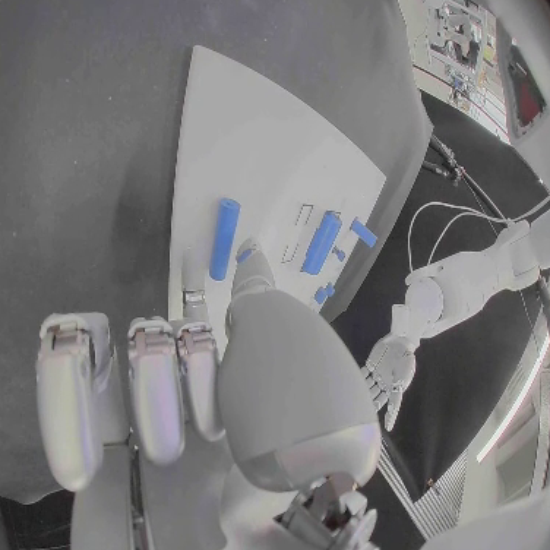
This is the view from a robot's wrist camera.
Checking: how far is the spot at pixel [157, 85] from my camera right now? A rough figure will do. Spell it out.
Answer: Three inches.
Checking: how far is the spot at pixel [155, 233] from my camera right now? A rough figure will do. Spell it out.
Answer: Four inches.
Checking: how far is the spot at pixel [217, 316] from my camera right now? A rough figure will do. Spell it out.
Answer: Eight inches.
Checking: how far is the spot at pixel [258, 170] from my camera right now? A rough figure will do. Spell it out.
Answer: Five inches.
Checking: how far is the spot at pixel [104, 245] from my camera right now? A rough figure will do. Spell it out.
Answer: Three inches.
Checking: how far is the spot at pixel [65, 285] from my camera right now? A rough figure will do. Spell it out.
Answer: Three inches.
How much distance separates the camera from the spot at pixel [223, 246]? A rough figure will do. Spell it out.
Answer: Five inches.
